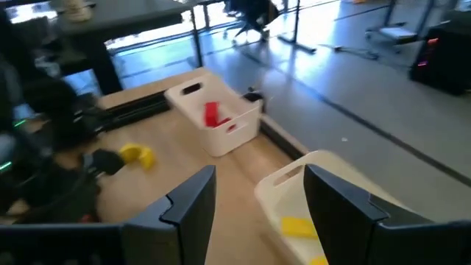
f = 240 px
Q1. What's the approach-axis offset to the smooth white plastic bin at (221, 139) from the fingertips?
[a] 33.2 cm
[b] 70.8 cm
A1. a

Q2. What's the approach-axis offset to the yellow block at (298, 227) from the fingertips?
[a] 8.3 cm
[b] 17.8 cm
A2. b

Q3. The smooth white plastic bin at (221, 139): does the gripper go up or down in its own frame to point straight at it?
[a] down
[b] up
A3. a

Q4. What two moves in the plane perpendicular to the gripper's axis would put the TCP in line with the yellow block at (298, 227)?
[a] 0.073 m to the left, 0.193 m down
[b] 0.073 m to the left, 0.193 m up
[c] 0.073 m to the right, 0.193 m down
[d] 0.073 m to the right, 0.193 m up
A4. c

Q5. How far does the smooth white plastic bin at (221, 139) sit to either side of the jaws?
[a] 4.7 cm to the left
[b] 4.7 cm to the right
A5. a

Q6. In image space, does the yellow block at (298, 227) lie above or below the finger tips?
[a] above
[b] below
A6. b

